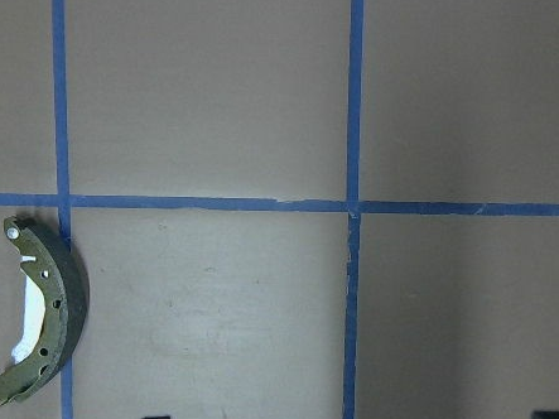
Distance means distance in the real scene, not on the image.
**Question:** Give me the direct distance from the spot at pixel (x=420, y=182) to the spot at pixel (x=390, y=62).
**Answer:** 99 mm

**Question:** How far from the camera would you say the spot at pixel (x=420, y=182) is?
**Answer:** 472 mm

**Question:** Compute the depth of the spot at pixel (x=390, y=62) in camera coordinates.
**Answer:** 465 mm

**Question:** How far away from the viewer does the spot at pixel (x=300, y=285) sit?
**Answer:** 485 mm

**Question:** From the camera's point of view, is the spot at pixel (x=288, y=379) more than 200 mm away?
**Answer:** yes

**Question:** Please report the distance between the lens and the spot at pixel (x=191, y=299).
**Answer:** 491 mm

